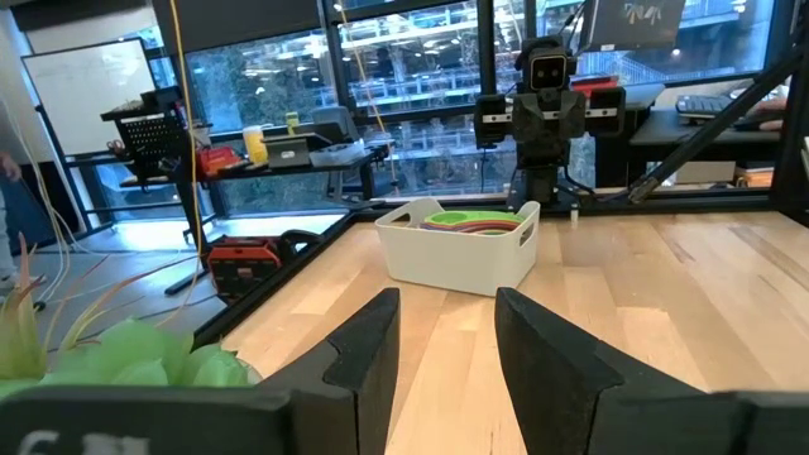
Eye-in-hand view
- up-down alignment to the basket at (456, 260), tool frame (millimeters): down: 144
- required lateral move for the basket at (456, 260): right
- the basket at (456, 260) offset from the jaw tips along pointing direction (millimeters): 350
